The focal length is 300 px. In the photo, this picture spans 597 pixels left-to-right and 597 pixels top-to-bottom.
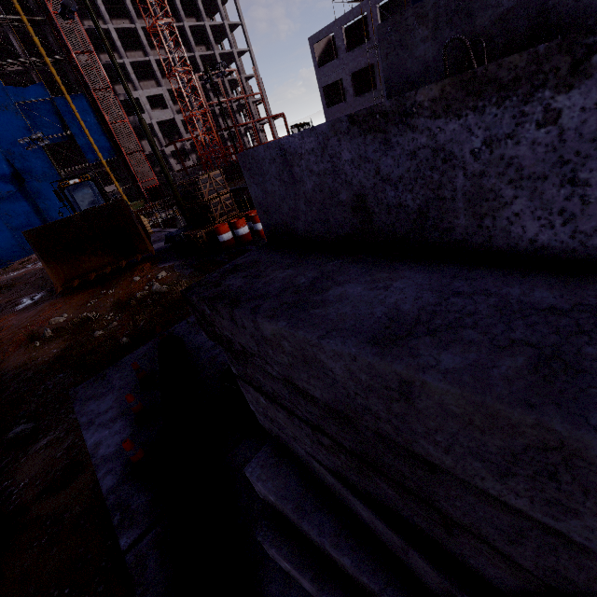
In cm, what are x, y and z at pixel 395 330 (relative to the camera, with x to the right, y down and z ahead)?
(25, 8, 76)

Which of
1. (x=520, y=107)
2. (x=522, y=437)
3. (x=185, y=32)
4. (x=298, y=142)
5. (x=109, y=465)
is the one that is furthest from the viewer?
(x=185, y=32)

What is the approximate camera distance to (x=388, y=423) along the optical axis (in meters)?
0.80

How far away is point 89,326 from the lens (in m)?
8.50

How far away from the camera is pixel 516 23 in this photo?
5.81ft

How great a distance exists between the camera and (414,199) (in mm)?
997

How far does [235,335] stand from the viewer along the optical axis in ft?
4.21

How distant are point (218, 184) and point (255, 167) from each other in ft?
37.7

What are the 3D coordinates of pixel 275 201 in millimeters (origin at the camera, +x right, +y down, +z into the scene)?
(-119, -506, 1550)

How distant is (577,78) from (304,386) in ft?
3.42

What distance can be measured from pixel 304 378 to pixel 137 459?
351 cm

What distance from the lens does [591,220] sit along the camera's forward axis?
2.31ft

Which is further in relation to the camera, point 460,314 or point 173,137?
point 173,137

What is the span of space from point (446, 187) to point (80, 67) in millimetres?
55403

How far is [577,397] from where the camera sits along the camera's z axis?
488 mm

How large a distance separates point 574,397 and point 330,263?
0.89 metres

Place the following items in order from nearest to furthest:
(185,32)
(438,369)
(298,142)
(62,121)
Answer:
(438,369)
(298,142)
(62,121)
(185,32)

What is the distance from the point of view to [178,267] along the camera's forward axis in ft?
37.4

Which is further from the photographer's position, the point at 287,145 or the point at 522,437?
the point at 287,145

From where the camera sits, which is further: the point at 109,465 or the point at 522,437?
the point at 109,465

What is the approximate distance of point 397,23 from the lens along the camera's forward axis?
2092 mm

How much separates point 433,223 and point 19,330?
13671 millimetres

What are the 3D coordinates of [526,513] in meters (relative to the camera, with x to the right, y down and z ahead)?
(0.47, 0.44, 0.61)
